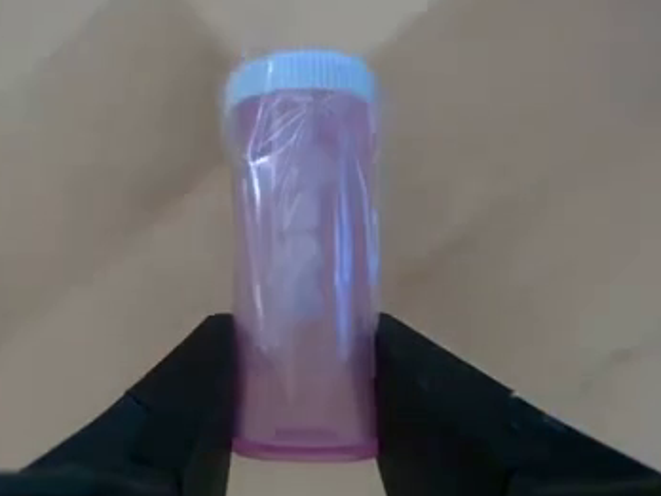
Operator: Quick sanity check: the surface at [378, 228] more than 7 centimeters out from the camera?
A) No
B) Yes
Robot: B
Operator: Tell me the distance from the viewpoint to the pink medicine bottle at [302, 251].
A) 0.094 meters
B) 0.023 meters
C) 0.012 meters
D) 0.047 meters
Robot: A
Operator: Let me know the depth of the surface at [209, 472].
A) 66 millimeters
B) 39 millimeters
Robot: A
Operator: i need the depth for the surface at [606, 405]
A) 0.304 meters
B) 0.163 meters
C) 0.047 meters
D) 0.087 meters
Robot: B
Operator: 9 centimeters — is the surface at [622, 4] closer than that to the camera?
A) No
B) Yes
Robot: A
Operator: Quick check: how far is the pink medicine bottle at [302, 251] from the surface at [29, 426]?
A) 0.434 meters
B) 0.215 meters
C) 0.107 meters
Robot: C
